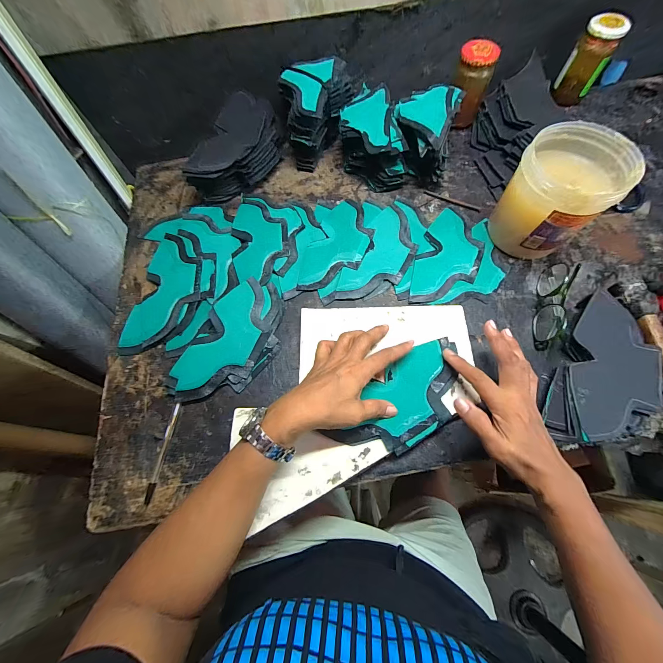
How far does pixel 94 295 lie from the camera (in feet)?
1.607

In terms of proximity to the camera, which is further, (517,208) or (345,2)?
(345,2)

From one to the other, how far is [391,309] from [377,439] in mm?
171

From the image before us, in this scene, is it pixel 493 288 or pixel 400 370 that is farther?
pixel 493 288

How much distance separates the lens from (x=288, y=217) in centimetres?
46.8

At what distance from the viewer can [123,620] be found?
0.213 meters

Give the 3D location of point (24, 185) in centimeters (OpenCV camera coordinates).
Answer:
(-39.6, -18.8, 35.9)

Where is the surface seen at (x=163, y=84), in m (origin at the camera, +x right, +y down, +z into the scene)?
(-0.304, -0.446, 0.503)

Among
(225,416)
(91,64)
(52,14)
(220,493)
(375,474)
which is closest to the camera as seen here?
(220,493)

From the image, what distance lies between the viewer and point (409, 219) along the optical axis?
1.521ft

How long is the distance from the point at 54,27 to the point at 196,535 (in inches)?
28.52

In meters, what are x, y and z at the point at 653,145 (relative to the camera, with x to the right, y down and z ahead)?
(0.579, -0.335, 0.502)

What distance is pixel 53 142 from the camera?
1.226 feet

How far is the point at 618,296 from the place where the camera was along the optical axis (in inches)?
14.77

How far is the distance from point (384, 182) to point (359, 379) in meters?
0.365

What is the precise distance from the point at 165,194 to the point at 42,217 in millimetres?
191

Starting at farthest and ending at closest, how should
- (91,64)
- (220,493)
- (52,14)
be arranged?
(91,64) > (52,14) > (220,493)

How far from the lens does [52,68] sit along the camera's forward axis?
456 mm

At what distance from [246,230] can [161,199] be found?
204 mm

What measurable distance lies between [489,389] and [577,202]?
9.36 inches

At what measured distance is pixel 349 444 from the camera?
321 mm

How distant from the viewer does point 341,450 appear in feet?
1.045
